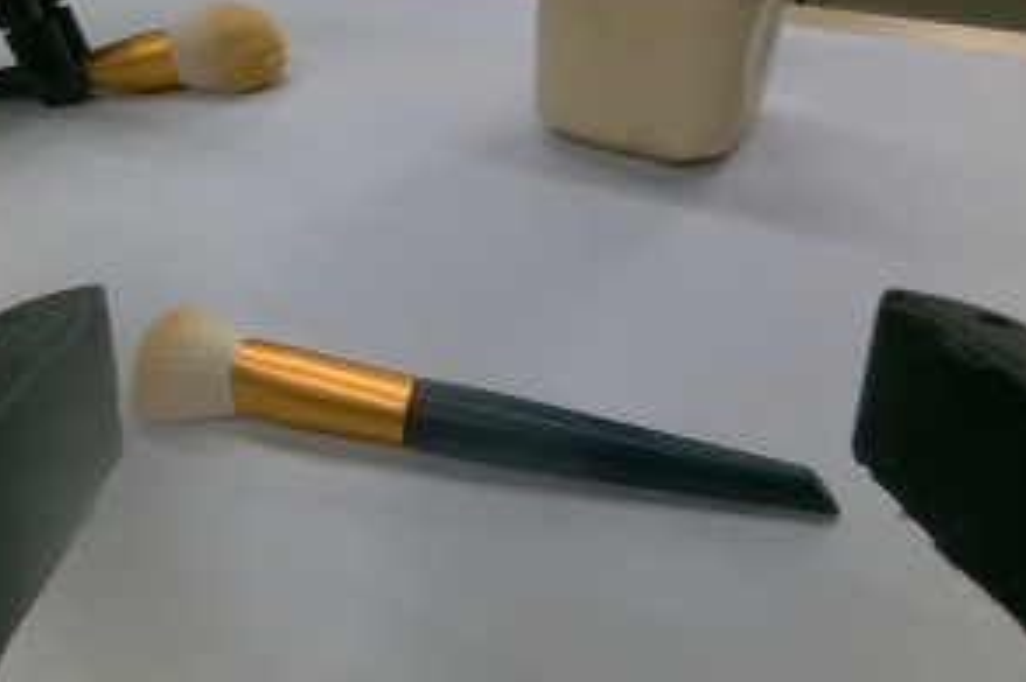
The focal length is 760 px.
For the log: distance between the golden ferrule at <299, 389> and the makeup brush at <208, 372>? roughly 0.9 inches
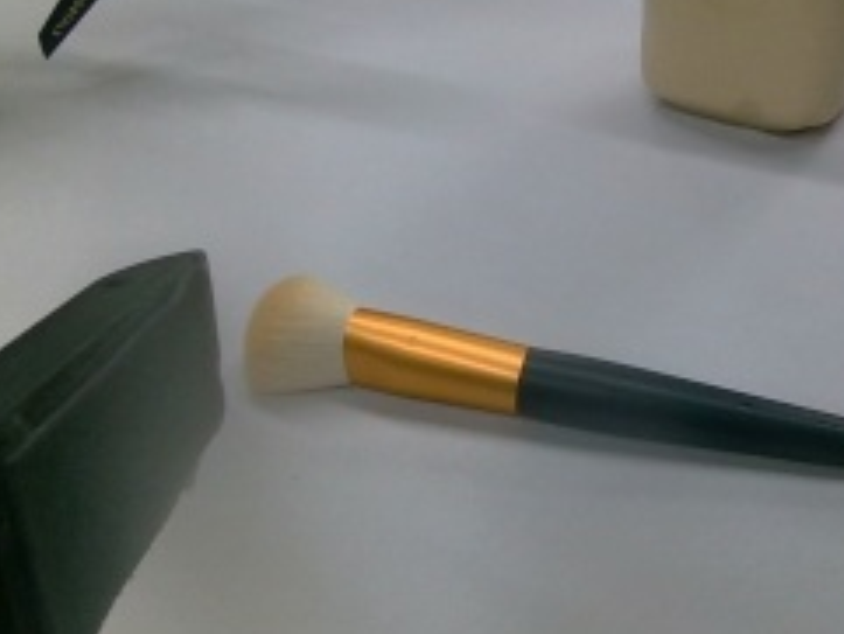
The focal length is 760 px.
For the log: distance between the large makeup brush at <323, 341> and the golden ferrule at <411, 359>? roughly 0.9 inches
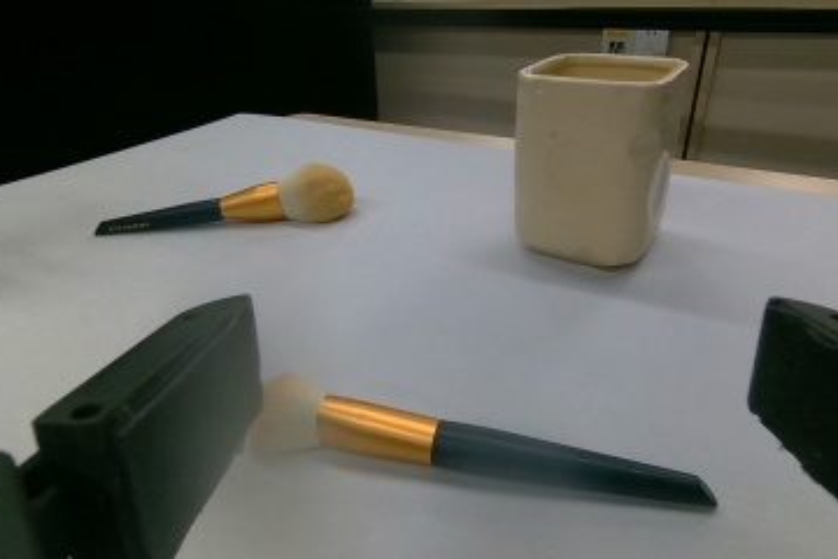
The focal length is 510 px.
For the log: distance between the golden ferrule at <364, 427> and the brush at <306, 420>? roughly 0.9 inches
